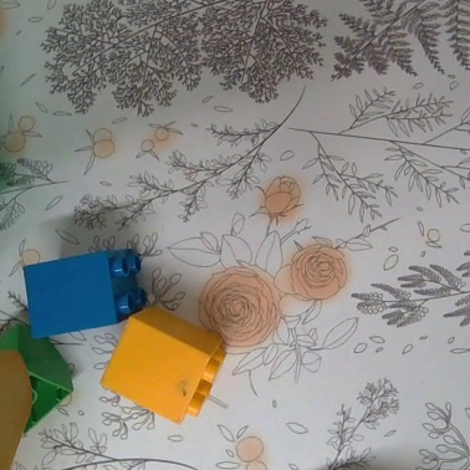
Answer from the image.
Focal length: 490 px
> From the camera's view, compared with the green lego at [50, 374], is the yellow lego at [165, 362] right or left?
right
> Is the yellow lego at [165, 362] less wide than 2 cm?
No.
